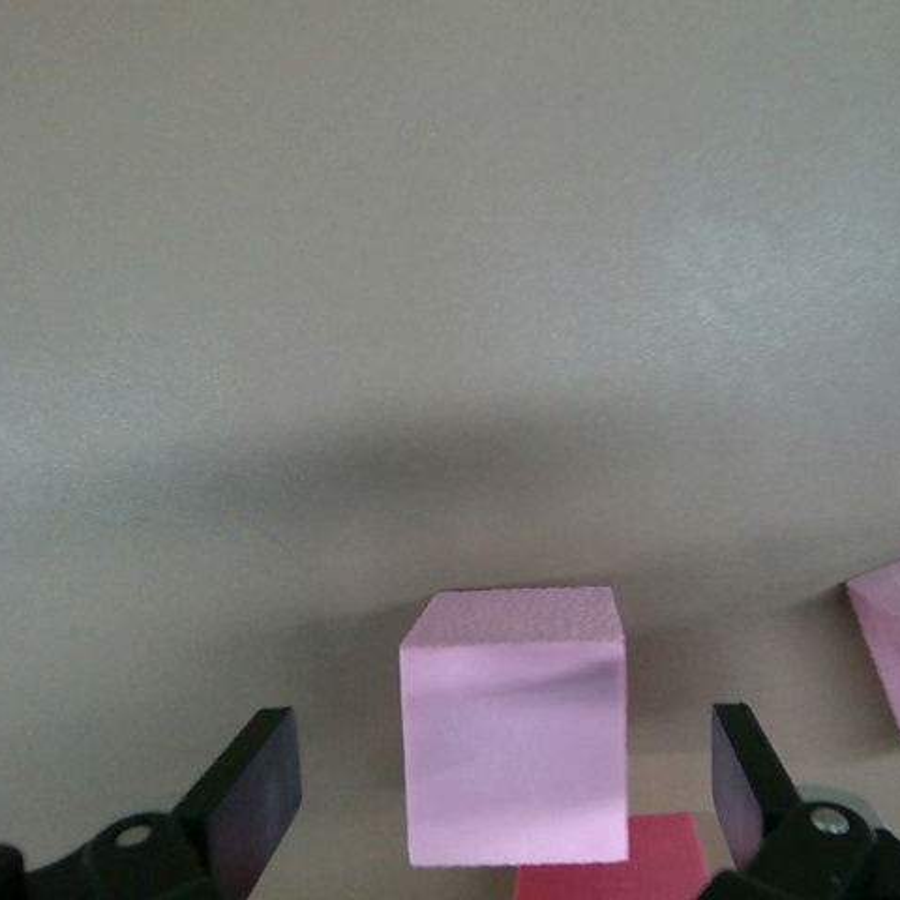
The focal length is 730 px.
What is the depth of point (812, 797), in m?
0.246
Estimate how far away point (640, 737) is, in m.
0.252
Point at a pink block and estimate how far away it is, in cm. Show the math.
Location: (512, 724)
Endpoints: (404, 729), (627, 724)
Size in pixels = √((627 - 404)² + (729 - 724)²) = 223 px
Physical size ≈ 5.9 cm
Distance from the camera = focal length · physical size / size in pixels = 730 · 5.9 / 223 = 19.3 cm
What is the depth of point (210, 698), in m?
0.257
